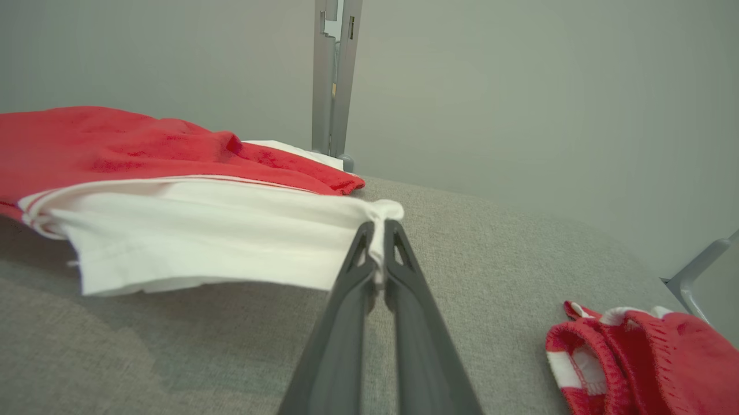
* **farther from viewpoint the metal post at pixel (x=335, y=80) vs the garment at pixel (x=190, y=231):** metal post
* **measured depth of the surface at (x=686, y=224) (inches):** 25.0
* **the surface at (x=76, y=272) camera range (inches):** 6.7
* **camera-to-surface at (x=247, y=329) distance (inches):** 6.5
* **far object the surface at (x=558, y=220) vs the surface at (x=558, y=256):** surface at (x=558, y=220)
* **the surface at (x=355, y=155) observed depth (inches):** 25.4
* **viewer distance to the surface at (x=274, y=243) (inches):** 5.1
